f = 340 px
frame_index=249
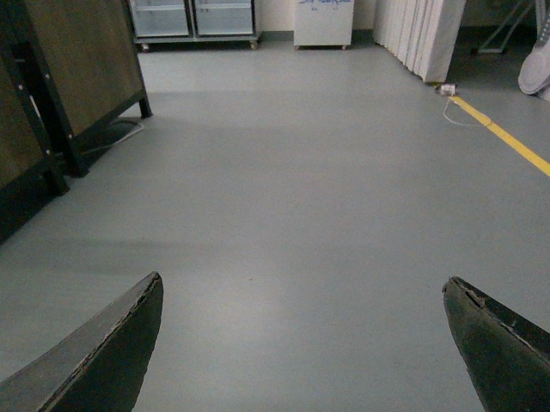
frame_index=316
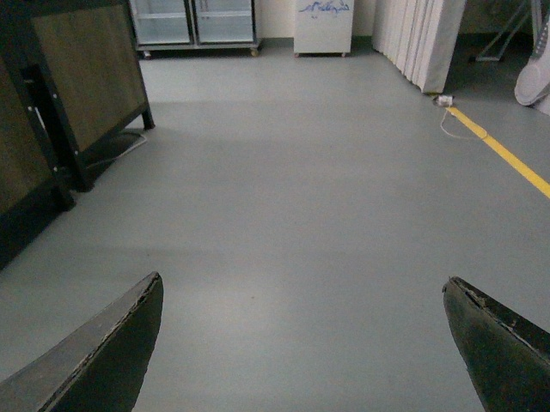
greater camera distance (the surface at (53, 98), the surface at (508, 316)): the surface at (53, 98)
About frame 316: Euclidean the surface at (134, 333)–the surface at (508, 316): 8.7 centimeters
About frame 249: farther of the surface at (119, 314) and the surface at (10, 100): the surface at (10, 100)
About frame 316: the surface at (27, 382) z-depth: 6.0 centimeters
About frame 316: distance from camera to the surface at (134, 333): 8.0 centimeters
